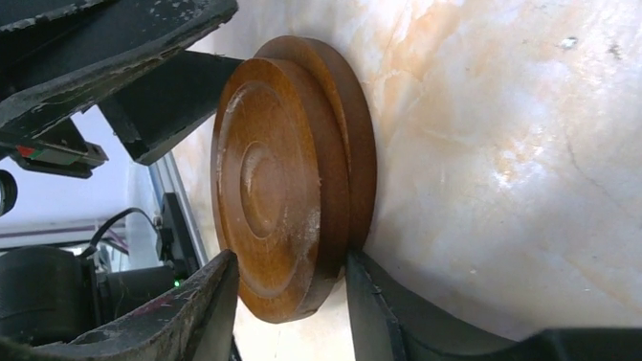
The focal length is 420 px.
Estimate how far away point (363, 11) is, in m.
0.139
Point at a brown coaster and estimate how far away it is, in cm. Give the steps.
Position in the image: (292, 197)
Edge pixels: (288, 36), (298, 318)
Size in the image = sqrt((298 - 288)^2 + (318 - 36)^2) = 282 px
Actual size ≈ 11.0 cm
Depth = focal length * actual size / size in the image = 420 * 11.0 / 282 = 16.4 cm
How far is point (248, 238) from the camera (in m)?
0.188
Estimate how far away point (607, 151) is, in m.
0.079
